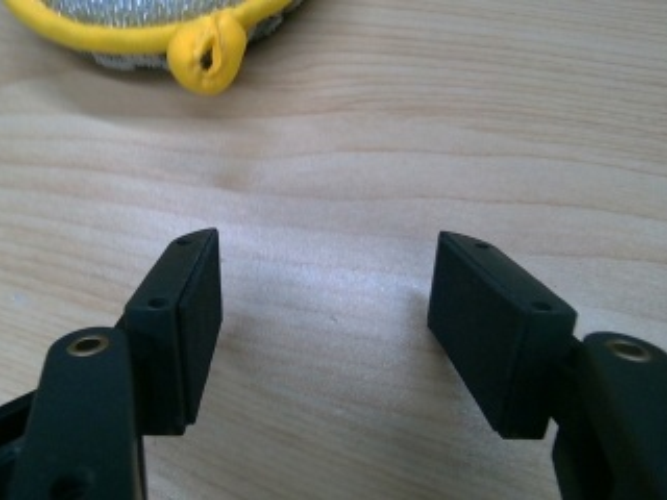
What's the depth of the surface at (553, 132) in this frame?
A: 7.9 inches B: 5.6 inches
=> B: 5.6 inches
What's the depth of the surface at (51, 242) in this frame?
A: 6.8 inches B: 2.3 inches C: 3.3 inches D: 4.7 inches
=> D: 4.7 inches
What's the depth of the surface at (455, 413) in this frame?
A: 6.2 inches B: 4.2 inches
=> B: 4.2 inches
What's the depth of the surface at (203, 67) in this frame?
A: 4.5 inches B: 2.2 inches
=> A: 4.5 inches
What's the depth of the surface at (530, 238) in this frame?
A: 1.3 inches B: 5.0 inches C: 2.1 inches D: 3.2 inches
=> B: 5.0 inches
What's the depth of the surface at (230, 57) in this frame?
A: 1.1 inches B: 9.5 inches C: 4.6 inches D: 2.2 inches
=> C: 4.6 inches
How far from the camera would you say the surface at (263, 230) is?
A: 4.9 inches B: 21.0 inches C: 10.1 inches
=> A: 4.9 inches
